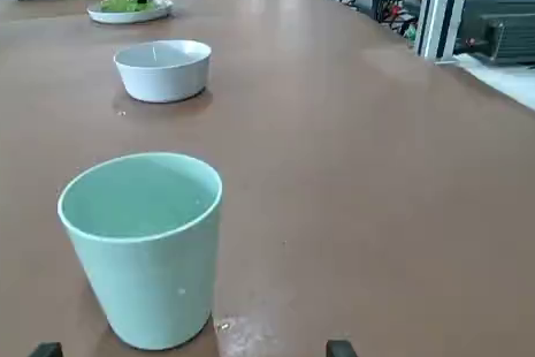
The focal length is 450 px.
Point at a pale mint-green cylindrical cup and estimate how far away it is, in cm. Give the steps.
Location: (138, 214)
Edges: (122, 157), (200, 329)
Apparent size = √((200 − 122)² + (329 − 157)²) = 189 px
Physical size ≈ 10.0 cm
Depth = focal length × physical size / apparent size = 450 × 10.0 / 189 = 23.8 cm
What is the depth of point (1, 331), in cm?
24.8
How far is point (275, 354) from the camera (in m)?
0.23
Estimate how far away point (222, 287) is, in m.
0.27
